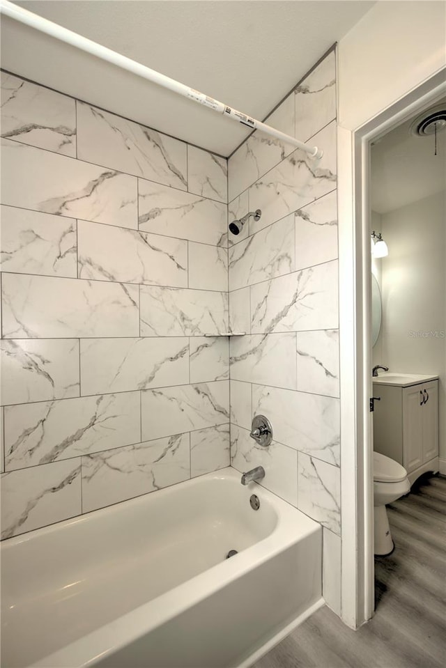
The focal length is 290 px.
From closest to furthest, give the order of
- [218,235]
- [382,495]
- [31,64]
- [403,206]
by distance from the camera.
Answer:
[31,64]
[382,495]
[218,235]
[403,206]

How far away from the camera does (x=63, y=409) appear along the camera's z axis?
1.50m

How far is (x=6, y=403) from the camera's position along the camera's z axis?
53.9 inches

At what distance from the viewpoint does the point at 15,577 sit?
1.33m

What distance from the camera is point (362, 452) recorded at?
4.09 feet

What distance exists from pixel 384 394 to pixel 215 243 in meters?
1.89

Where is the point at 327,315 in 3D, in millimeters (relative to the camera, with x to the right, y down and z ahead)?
(485, -88, 1351)

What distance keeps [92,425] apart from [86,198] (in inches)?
48.5

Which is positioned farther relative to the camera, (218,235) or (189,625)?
(218,235)

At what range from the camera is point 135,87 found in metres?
1.48

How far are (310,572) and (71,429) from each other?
1.36 meters

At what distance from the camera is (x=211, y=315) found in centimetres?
199

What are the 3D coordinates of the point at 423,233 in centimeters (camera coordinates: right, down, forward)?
(190, -95, 275)

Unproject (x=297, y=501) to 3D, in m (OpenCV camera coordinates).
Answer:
(0.39, 0.88, 1.52)

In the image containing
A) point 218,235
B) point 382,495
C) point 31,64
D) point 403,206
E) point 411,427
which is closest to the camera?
point 31,64

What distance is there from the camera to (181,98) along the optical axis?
1.54 meters

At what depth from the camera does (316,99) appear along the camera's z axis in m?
1.39

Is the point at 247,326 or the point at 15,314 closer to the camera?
the point at 15,314

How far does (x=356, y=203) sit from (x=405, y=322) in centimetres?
208

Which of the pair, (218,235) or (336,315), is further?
(218,235)

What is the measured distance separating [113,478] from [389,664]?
1.44m

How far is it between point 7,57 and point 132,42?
1.91 ft

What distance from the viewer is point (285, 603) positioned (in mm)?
1265
